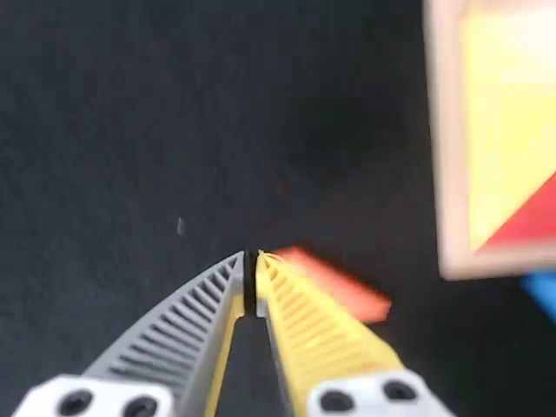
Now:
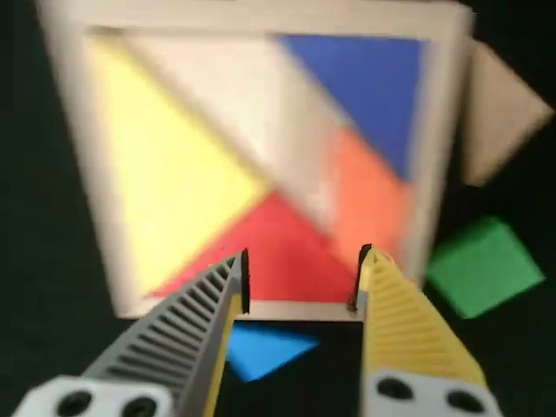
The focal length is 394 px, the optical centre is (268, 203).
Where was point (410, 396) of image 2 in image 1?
on the gripper
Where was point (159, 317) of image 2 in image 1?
on the gripper
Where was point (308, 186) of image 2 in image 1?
out of view
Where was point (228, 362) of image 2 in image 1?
[534, 300]
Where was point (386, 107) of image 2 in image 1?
out of view
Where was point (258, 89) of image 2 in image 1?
out of view
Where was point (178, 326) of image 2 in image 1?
on the gripper
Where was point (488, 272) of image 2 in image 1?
out of view
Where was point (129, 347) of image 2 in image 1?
on the gripper
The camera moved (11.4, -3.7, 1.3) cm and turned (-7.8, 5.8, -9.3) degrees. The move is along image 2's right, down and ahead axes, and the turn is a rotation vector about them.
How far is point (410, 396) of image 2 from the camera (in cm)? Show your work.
Same point in image 1: it moves with the camera, so can't triangulate
Depth by eye ≈ 7.2 cm
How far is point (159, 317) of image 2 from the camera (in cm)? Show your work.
Same point in image 1: it moves with the camera, so can't triangulate
Depth by eye ≈ 9.6 cm
